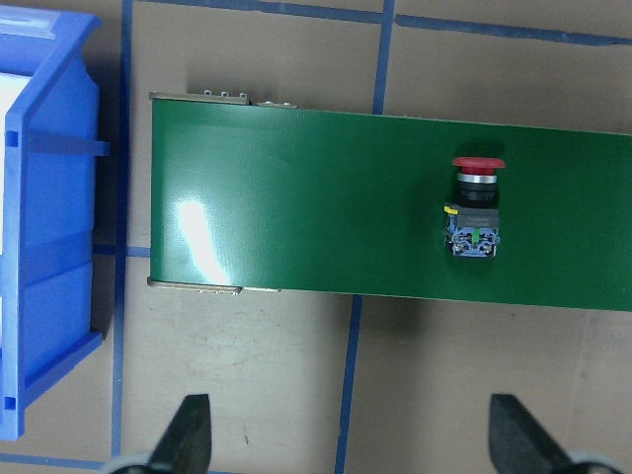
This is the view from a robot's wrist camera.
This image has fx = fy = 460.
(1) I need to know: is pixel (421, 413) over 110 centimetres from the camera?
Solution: No
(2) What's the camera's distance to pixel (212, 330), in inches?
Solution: 18.3 inches
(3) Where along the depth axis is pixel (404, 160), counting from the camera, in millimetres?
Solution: 371 millimetres
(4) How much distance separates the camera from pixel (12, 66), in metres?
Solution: 0.393 metres
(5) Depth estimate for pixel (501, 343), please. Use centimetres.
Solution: 47.2 centimetres
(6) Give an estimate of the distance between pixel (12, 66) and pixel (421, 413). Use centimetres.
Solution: 50.8 centimetres
